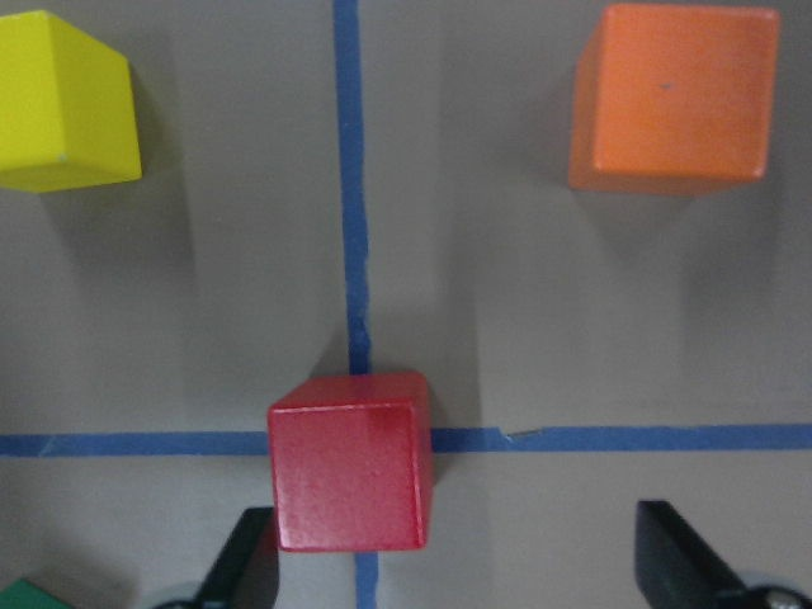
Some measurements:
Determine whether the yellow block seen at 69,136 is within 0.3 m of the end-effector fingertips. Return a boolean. True
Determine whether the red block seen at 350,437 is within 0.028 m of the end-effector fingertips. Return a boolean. False
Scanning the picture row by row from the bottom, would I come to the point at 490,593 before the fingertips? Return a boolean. True
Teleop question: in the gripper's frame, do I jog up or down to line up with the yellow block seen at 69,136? Up
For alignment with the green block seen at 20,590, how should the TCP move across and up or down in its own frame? Left: 0.179 m and down: 0.075 m
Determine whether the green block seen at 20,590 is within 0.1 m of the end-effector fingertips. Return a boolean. False
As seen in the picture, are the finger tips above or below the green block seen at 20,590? Above
